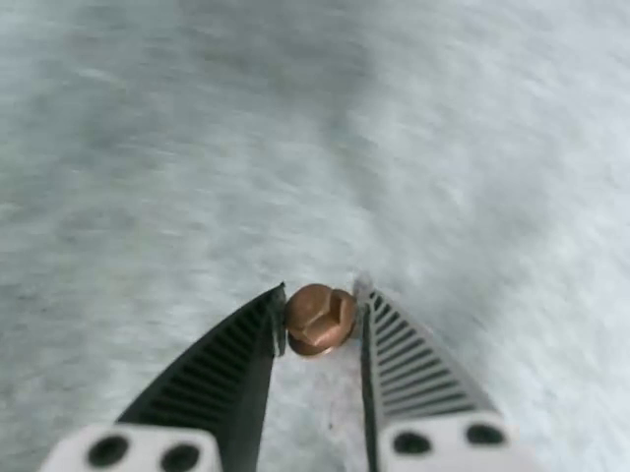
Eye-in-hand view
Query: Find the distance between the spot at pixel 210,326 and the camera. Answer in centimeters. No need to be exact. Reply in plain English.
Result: Approximately 20 centimeters.
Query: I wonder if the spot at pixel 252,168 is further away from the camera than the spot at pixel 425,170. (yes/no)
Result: No.
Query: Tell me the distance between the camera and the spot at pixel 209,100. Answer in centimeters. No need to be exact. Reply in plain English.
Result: Depth: 19 centimeters.
